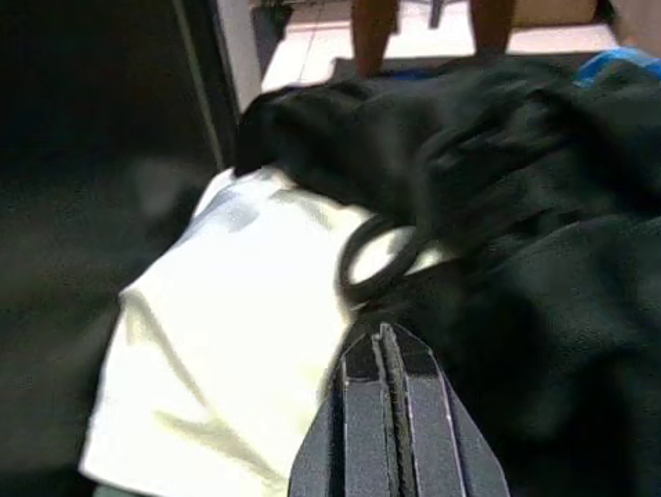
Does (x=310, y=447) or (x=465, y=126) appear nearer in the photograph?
(x=310, y=447)

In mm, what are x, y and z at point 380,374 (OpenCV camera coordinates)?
(8, 20, 91)

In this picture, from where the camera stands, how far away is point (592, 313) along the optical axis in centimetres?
11.8

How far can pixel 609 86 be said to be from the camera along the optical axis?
17.7 cm

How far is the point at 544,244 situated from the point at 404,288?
43 millimetres

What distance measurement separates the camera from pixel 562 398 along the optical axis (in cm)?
12.1

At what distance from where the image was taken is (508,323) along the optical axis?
127mm

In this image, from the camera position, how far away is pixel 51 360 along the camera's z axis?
169mm

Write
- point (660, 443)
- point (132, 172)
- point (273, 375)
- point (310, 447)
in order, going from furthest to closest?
1. point (132, 172)
2. point (273, 375)
3. point (660, 443)
4. point (310, 447)

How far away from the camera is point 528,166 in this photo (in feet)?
0.531

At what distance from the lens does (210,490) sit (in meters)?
0.156

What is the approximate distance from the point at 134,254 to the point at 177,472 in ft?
0.310

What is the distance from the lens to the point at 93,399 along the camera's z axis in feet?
0.617

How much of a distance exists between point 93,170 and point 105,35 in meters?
0.053

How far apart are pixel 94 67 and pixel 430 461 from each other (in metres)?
0.186

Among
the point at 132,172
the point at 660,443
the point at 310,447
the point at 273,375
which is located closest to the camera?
the point at 310,447

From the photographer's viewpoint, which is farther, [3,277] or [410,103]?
[410,103]

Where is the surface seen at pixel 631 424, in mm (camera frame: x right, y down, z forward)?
(61, 36, 114)

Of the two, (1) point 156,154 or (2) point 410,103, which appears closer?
(2) point 410,103

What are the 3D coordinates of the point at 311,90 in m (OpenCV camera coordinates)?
(-0.007, -0.060, 0.219)

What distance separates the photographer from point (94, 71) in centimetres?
20.2

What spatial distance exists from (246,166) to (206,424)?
15.1 centimetres

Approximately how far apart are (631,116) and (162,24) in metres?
0.200
